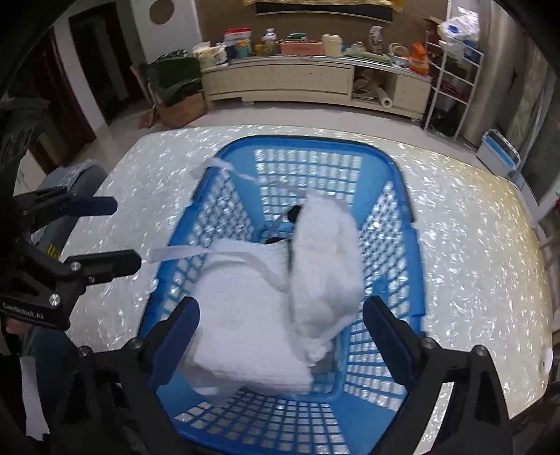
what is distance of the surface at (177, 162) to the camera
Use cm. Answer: 42.0
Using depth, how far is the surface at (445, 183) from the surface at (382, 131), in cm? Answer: 109.2
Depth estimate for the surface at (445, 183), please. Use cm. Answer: 33.9
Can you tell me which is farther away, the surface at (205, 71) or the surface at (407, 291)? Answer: surface at (205, 71)
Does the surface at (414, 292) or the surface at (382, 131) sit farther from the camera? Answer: surface at (382, 131)
